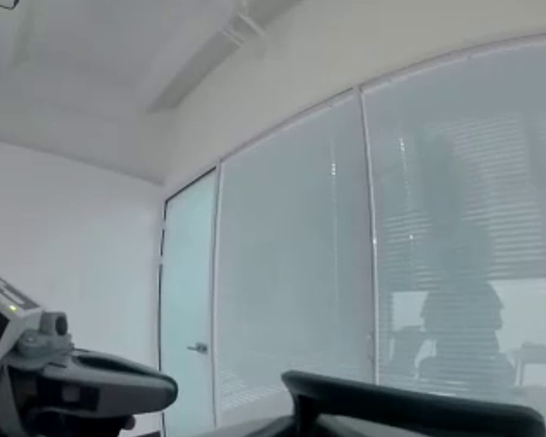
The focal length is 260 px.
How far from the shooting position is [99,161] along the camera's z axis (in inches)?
94.39

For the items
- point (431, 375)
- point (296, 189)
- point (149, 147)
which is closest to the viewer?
point (431, 375)

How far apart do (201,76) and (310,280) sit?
8.176 ft

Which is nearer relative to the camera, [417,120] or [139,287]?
[417,120]

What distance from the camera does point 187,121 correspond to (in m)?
2.713

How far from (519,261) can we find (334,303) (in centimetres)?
72.5

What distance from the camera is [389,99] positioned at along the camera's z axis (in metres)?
1.153

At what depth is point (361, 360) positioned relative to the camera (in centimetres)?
87.3

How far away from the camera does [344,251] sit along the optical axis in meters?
1.082

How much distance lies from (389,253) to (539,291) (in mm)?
548

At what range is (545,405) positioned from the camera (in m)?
0.385

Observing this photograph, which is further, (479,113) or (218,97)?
(218,97)

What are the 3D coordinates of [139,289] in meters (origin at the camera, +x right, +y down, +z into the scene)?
(-1.242, 0.588, 2.262)

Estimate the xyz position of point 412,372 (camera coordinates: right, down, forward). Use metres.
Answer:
(0.488, 0.527, 0.725)

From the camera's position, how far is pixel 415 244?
0.876 metres

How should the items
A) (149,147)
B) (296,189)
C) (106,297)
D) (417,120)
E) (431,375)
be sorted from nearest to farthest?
(431,375) < (417,120) < (296,189) < (106,297) < (149,147)

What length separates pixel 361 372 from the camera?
856mm

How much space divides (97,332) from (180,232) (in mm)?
1103

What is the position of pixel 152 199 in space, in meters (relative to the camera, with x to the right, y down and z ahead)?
(-1.184, -0.220, 2.608)

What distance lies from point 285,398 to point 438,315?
831 millimetres

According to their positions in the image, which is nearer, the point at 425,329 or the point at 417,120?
the point at 425,329

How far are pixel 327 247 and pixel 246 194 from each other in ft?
2.418

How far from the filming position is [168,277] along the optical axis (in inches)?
88.96
